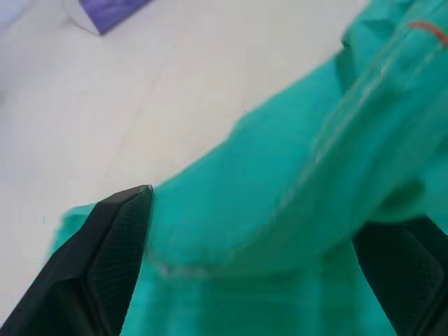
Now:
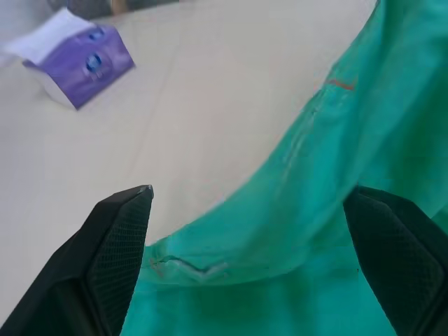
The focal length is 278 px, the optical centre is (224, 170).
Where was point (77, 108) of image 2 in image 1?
[100, 34]
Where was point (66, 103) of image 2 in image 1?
[90, 29]
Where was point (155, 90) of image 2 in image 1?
[183, 15]
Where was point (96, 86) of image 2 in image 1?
[122, 12]
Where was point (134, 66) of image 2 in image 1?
out of view
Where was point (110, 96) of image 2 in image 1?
[135, 22]
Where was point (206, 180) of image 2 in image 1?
[228, 97]
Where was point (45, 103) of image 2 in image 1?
[70, 30]
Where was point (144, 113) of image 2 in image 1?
[169, 37]
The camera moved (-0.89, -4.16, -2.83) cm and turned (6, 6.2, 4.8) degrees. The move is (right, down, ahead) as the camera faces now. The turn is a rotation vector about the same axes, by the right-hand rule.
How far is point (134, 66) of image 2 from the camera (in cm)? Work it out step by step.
Match in image 1: out of view, so can't triangulate
Depth by eye ≈ 44.7 cm
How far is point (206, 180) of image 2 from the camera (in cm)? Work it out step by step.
Match in image 1: (228, 97)
Lens distortion: small
Corrected for the turn = (228, 97) rotated by (-6, -6.2, -4.8) degrees = (193, 128)
Shift in y = 128 − 180 = -52 px
Pixels from centre = 128 − 170 = -42 px
Depth = (focal length × move down − pixels from centre × move ahead) ÷ shift = (278 × (-4.16) − (-42) × (-2.83)) ÷ (-52) = (-1156.48 − 118.86) ÷ (-52) = -1275.34 ÷ (-52) = 24.5 cm
